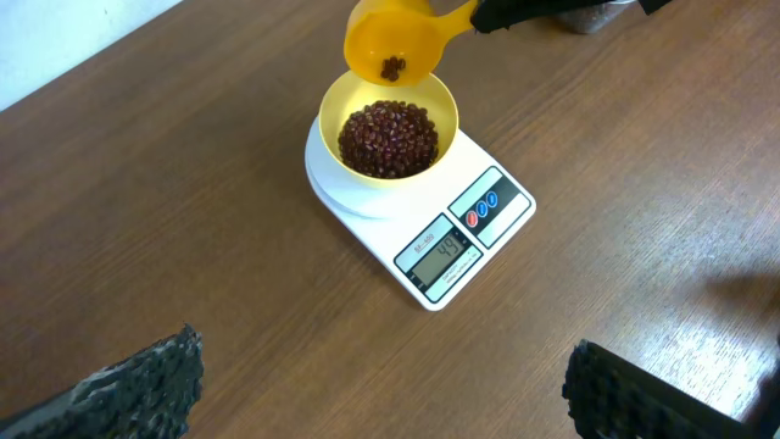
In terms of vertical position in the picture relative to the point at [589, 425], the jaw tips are further up.
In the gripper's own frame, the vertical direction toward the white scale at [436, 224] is down.
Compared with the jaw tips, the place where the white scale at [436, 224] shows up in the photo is higher.
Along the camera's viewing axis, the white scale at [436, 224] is 37.4 cm out.
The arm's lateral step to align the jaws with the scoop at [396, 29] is 0.4 cm to the right.
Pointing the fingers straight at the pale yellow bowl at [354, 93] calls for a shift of 3.5 cm to the left and 1.5 cm up.
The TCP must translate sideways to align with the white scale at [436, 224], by 4.3 cm to the right.
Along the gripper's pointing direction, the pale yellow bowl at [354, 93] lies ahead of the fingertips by 31.7 cm.
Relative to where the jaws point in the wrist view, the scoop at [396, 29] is 7.0 cm up.
